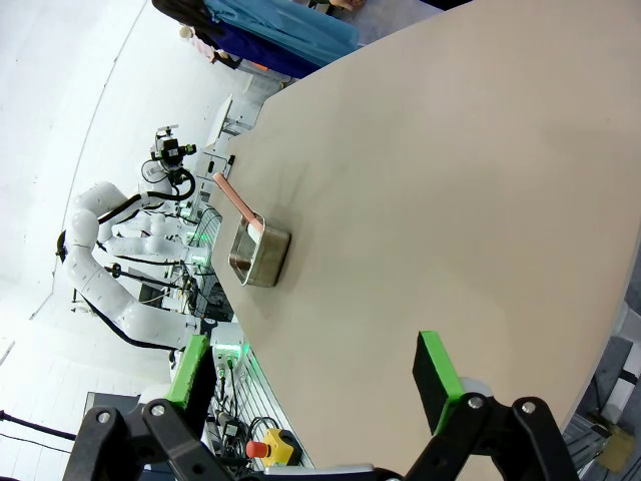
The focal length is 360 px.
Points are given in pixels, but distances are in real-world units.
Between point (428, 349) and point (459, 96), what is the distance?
1.039ft

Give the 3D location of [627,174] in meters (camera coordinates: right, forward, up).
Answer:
(0.202, 0.176, 0.048)

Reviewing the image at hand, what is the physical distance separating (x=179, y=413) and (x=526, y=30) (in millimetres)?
397

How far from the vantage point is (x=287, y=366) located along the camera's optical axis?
516mm

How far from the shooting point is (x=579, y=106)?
21.6 cm

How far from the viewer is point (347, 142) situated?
21.42 inches

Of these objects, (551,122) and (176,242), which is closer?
(551,122)

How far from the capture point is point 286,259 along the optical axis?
62.3 centimetres

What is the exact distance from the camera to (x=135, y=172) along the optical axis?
451.4 centimetres

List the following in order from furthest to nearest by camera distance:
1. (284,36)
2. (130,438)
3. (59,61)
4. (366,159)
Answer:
(59,61), (284,36), (366,159), (130,438)

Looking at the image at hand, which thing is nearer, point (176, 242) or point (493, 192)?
point (493, 192)

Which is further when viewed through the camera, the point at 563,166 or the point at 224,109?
the point at 224,109

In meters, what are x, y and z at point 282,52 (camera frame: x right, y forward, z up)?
(-0.262, 2.203, 1.315)

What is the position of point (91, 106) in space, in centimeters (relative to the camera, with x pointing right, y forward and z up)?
(-312.0, 397.3, 190.9)

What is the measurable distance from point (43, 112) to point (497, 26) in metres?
5.375

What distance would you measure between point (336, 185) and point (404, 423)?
35.1cm

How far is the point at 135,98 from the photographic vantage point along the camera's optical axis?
4.278 metres

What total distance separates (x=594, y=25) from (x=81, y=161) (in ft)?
17.396

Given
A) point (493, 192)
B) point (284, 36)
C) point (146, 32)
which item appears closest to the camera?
point (493, 192)

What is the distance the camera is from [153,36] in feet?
13.691

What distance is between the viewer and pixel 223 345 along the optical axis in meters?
1.070

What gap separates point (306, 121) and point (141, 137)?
15.205 ft

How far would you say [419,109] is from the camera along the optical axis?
402 millimetres
